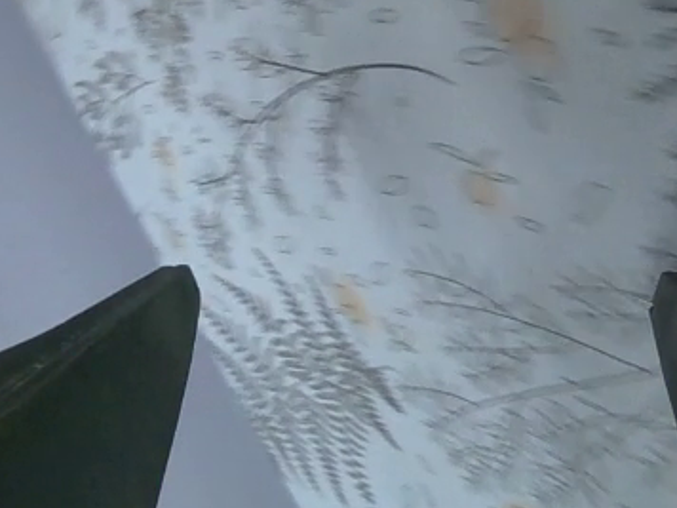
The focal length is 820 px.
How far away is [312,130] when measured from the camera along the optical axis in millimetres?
213

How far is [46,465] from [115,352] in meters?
0.021

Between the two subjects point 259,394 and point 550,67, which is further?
point 259,394

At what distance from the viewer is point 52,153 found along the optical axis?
37.5 cm

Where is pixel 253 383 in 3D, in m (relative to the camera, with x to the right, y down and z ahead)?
(-0.031, 0.049, 0.329)

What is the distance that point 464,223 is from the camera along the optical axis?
0.183 metres

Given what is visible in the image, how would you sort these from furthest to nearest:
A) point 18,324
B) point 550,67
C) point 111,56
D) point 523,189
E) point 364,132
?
point 18,324 → point 111,56 → point 364,132 → point 523,189 → point 550,67

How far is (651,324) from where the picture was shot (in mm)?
153

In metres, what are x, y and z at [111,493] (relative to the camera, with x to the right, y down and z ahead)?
(-0.030, 0.032, 0.117)

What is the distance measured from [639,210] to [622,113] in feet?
0.061

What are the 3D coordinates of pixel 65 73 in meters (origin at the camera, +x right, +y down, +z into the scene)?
(-0.105, -0.071, 0.329)

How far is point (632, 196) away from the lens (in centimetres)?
14.2

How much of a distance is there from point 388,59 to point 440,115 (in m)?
0.017

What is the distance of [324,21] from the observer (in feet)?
0.618

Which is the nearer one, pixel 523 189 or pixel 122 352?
pixel 122 352

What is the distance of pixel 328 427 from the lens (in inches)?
11.64

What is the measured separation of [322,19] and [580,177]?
0.075m

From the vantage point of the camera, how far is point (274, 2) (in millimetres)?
200

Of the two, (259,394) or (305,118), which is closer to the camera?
(305,118)

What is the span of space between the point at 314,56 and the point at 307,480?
194 mm

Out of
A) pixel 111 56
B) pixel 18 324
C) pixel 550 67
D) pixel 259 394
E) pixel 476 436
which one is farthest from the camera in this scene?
pixel 18 324

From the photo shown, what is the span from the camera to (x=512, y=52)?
14.8 centimetres
